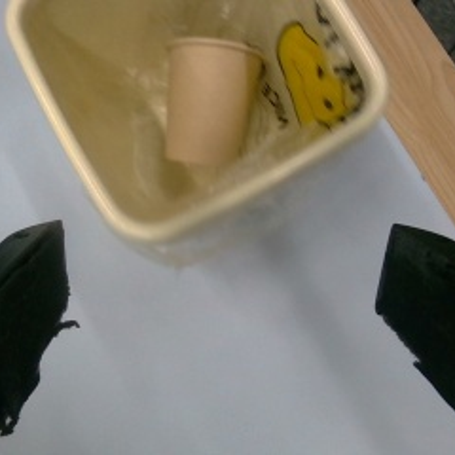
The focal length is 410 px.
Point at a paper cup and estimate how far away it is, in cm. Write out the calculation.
Pixel: (213, 65)
Edge pixels: (210, 166), (215, 41)
Size in the image = √((215 - 210)² + (166 - 41)²) = 125 px
True size ≈ 9.2 cm
Depth = focal length × true size / size in the image = 410 × 9.2 / 125 = 30.2 cm
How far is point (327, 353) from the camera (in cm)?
32.8
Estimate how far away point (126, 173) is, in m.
0.329
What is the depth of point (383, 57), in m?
0.378
